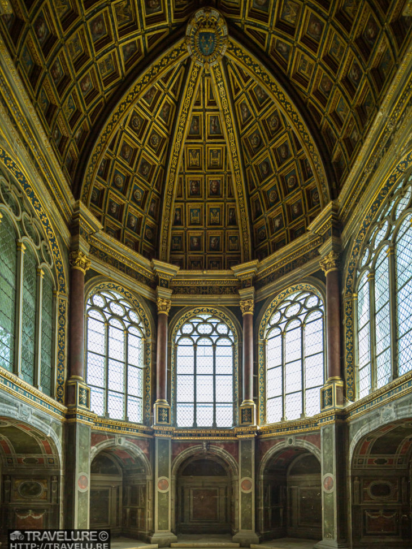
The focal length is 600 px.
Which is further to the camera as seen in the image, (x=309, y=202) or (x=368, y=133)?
(x=309, y=202)

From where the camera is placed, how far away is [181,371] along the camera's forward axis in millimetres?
27660

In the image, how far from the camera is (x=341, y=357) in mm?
22118

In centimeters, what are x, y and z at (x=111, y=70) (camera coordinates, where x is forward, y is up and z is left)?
(2321, 782, 363)

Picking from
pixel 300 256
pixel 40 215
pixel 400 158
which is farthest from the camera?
pixel 300 256

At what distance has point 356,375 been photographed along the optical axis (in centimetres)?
2116

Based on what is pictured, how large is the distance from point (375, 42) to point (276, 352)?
13466mm

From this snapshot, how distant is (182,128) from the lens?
27.4 metres

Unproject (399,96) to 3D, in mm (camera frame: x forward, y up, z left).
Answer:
(16773, 4947, -5405)

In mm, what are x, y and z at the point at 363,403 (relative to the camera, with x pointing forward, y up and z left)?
(19093, -4123, -5006)

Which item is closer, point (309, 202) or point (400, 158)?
point (400, 158)

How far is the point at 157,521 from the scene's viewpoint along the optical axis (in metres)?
24.0

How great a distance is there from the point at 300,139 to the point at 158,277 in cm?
894

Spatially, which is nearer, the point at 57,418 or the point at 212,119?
the point at 57,418

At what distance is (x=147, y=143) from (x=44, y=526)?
16.2 m

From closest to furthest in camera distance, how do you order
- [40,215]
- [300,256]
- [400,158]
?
[400,158] < [40,215] < [300,256]

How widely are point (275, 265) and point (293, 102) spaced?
7107 millimetres

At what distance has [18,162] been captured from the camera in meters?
17.8

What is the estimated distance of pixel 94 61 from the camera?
72.2ft

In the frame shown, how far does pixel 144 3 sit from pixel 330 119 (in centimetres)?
811

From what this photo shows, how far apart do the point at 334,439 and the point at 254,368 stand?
670cm

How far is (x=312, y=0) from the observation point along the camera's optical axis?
67.3 ft

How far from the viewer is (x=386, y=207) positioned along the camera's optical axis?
18795 millimetres
